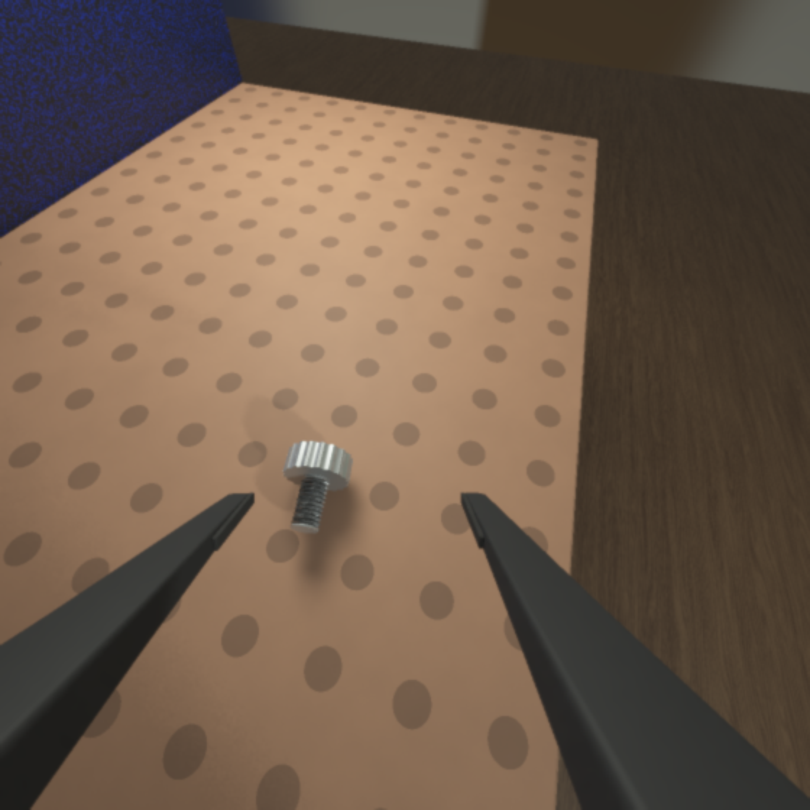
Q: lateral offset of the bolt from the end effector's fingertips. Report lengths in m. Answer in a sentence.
My estimate is 0.042 m left.
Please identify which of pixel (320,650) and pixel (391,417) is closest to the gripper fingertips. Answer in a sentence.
It would be pixel (320,650).
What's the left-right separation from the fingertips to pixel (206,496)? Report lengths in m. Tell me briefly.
Best guess: 0.131 m left.
